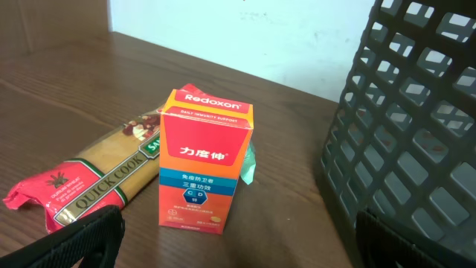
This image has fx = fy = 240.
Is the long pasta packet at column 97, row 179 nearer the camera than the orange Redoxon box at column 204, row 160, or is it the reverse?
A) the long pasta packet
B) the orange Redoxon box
B)
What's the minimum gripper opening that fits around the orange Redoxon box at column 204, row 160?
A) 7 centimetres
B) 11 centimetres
A)
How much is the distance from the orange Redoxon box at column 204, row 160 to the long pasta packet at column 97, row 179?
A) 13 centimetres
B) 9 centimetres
A)
